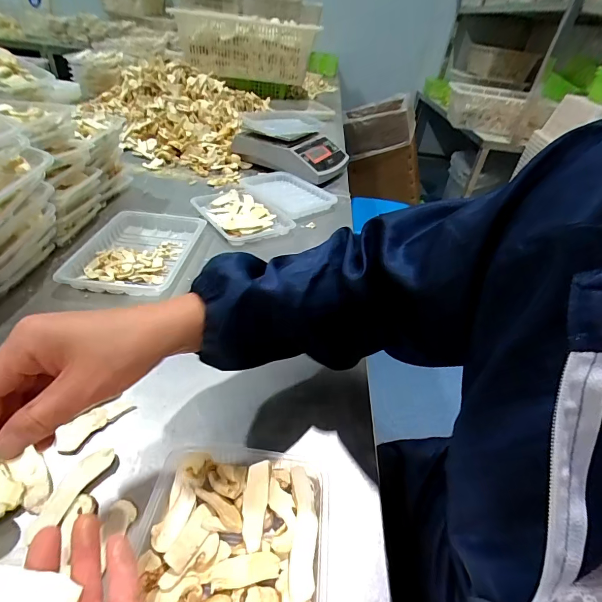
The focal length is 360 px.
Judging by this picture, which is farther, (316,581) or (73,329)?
(316,581)

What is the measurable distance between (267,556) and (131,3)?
2.315 metres

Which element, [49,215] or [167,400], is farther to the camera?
[49,215]

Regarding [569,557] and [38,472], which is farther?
[38,472]

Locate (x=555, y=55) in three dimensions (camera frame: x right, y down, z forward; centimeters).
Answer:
(113.3, -109.4, 162.6)

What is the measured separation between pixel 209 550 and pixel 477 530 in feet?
0.597

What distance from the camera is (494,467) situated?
0.715 feet

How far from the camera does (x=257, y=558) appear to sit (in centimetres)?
25.7

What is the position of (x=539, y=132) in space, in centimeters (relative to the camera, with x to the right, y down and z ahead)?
(113.8, -80.4, 173.8)

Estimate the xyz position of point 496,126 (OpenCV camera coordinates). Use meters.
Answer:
(1.009, -0.902, 1.881)

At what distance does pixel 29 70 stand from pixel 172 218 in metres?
0.349

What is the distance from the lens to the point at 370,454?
35.0cm

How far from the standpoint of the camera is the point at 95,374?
22.0 centimetres

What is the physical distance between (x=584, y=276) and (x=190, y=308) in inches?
9.05

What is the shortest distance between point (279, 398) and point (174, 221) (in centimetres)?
38.2

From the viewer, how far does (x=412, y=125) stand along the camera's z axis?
1.971 m

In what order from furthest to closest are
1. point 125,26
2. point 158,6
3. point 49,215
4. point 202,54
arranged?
point 125,26
point 158,6
point 202,54
point 49,215

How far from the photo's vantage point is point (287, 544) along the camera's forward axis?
0.882 feet

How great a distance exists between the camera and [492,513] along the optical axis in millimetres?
208

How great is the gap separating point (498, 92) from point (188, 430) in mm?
2338

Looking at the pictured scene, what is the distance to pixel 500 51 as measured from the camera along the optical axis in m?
2.247

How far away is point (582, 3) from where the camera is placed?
152.5 cm

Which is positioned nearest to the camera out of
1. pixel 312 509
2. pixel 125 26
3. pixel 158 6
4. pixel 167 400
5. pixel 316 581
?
pixel 316 581
